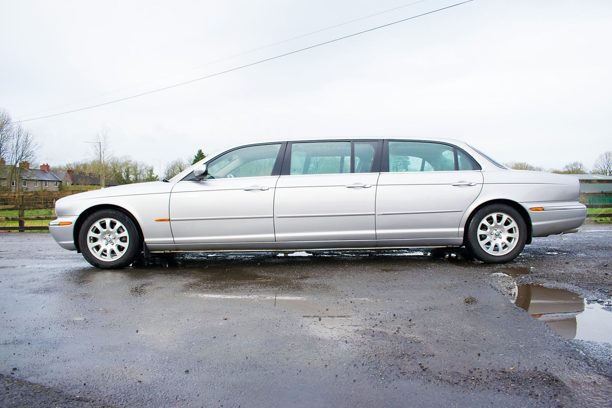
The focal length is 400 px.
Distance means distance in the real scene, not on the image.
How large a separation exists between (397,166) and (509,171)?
4.66 feet

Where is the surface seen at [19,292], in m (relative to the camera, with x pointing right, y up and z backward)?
(-2.86, -0.89, -3.96)

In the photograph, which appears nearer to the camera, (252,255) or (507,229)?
(507,229)

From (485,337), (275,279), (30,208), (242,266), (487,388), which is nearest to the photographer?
(487,388)

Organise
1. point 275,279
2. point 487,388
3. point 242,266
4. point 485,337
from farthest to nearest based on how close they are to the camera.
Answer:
point 242,266 > point 275,279 > point 485,337 > point 487,388

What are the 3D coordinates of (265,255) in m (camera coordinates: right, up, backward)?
(-0.60, -0.76, -5.84)

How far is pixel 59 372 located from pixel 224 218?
2780 millimetres

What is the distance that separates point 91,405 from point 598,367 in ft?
8.55

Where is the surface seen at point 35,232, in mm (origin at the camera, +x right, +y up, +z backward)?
(-8133, -867, -11922)

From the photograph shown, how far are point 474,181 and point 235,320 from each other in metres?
3.43

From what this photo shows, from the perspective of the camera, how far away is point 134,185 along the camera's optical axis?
5262mm

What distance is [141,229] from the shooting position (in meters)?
5.04

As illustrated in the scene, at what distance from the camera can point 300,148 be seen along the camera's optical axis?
5176 mm

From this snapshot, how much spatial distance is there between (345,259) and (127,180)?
6919cm

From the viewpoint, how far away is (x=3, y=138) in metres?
47.7

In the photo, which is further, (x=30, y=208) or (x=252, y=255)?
(x=30, y=208)

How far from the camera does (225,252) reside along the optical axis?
20.3 ft

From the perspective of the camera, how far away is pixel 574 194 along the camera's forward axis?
16.5ft

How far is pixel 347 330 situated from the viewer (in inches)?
108

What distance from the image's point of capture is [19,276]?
188 inches

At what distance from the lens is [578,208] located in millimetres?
4980

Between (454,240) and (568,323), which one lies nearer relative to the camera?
(568,323)

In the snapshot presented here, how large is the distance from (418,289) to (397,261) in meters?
1.40
